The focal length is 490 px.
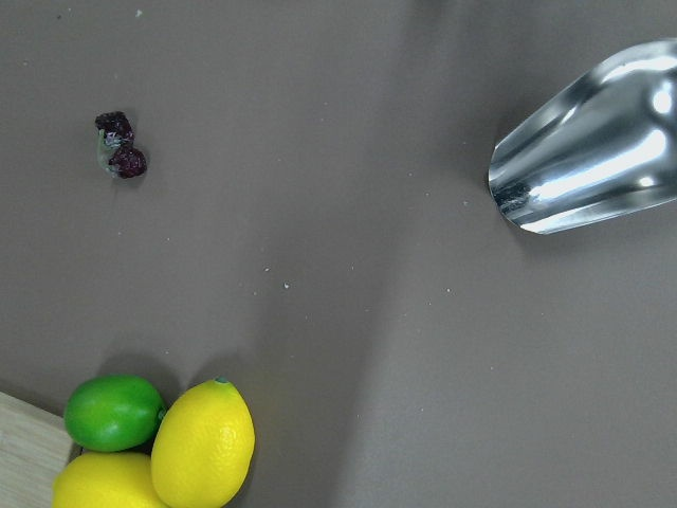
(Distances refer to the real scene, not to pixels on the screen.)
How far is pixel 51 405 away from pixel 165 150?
22.4cm

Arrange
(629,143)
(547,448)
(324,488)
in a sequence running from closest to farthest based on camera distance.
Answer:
(629,143) → (547,448) → (324,488)

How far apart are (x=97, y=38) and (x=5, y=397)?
0.971 feet

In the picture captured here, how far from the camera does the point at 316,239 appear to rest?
1.180 ft

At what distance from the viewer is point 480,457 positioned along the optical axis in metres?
0.339

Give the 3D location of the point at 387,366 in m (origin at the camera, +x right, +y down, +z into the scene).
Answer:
(0.034, 0.082, 0.350)

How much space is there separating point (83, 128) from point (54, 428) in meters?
0.236

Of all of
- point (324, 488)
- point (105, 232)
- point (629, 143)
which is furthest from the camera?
point (105, 232)

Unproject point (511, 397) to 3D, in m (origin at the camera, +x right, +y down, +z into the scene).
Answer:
(0.118, 0.100, 0.337)

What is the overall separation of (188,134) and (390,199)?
0.537 feet

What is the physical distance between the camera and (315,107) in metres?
0.362

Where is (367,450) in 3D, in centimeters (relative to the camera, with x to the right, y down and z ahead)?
(2.0, 14.2, 35.1)

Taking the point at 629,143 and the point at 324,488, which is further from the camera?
the point at 324,488

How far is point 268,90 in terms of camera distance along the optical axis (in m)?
0.368

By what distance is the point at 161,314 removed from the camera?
1.238ft

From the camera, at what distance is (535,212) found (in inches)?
12.86

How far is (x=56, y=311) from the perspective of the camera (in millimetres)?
391

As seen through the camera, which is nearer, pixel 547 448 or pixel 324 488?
pixel 547 448

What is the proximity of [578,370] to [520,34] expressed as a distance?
235 millimetres

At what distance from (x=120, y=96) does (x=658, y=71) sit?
381 mm

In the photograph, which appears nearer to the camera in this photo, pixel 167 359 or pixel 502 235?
pixel 502 235

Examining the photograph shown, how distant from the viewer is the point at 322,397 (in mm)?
357

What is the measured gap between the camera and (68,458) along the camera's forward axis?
1.220 ft
